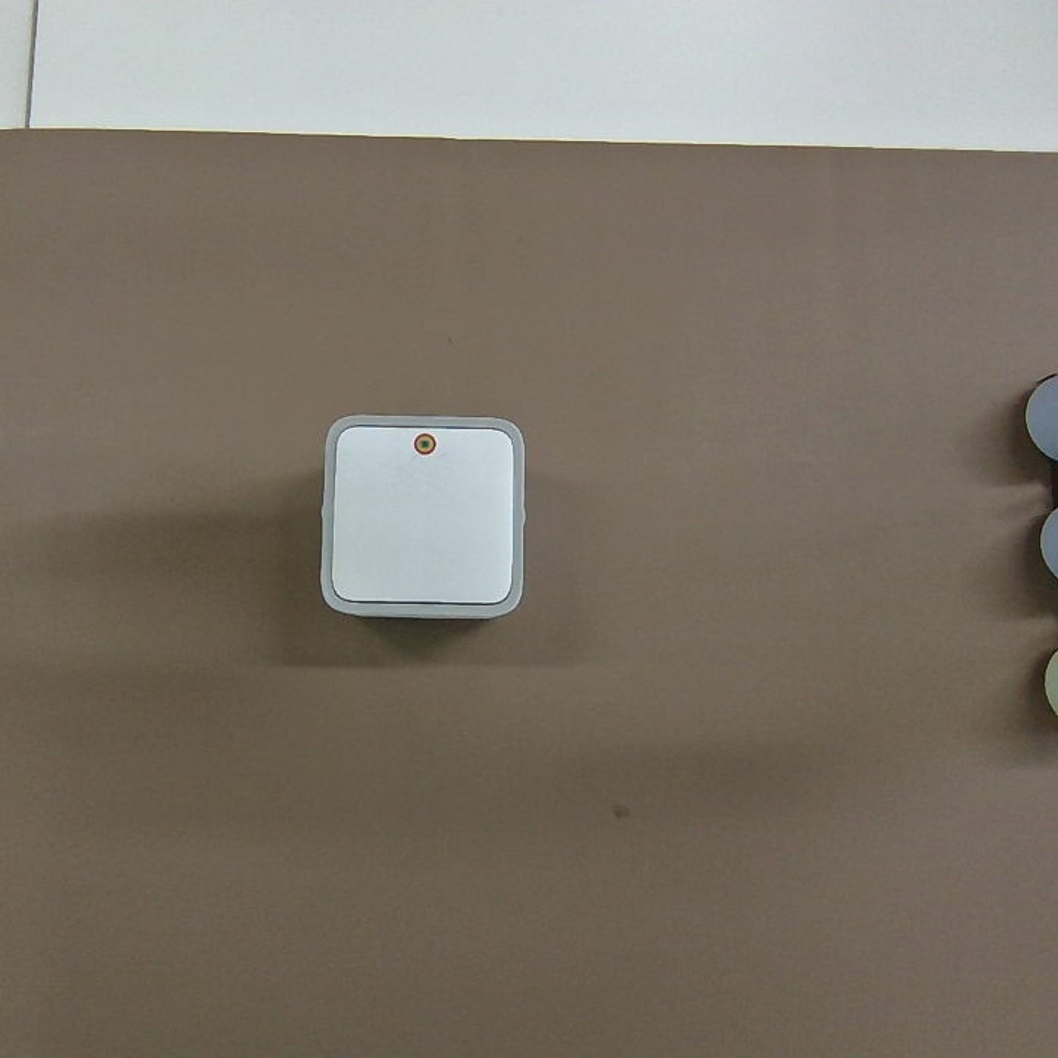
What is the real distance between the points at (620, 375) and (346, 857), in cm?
48.1
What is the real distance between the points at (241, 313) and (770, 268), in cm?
48.3
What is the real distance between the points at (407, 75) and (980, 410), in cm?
60.4
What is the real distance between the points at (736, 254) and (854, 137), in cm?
16.4
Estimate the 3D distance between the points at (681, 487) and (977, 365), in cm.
29.0
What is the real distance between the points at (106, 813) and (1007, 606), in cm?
79.7
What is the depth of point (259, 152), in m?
0.926
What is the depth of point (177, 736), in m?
0.854
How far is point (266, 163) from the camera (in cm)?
92.9
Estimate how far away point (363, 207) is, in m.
0.926
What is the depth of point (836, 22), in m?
0.964
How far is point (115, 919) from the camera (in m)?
0.830
